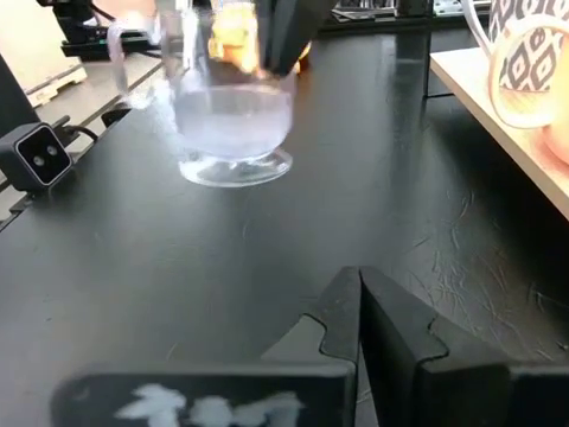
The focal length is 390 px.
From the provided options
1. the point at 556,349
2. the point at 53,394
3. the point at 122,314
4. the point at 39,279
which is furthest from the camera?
the point at 39,279

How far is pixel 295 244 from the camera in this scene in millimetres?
257

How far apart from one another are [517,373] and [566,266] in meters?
0.227

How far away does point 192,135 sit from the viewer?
20.7 centimetres

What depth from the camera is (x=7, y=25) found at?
241.7cm

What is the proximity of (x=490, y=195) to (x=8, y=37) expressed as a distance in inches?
117.35

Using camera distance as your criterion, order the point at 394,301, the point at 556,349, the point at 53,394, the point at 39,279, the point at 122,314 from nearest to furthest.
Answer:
the point at 394,301
the point at 556,349
the point at 53,394
the point at 122,314
the point at 39,279

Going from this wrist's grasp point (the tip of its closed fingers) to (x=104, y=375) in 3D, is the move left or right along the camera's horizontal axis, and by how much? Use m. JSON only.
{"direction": "left", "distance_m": 0.037}

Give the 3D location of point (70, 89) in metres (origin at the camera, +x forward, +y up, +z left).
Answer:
(2.909, 0.894, 1.532)

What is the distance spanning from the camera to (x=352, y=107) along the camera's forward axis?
15.94 inches

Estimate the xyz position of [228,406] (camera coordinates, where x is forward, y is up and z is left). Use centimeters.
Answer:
(3.7, -1.8, 0.5)

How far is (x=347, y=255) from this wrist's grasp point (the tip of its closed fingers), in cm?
13.6

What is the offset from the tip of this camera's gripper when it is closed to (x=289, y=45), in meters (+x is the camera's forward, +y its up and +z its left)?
(0.076, 0.099, 0.018)

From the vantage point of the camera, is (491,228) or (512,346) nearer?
(512,346)

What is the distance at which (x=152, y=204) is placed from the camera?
31.6cm

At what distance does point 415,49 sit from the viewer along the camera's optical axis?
52.1 cm

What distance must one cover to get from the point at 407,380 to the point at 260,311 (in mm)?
161

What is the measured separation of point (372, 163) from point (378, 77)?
19.0 centimetres

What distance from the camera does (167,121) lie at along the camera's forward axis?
437mm

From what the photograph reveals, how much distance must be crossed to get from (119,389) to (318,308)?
0.045m

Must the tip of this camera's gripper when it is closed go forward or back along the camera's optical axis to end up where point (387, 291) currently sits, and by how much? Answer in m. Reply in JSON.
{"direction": "back", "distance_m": 0.023}

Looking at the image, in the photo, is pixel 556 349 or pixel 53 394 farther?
pixel 53 394

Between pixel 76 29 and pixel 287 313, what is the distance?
0.701 meters

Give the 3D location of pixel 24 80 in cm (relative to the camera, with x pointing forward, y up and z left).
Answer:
(253.4, 83.0, 160.8)

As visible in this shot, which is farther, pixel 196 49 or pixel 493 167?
pixel 493 167

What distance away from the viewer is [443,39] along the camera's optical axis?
0.534 meters

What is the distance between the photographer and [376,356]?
8.1 cm
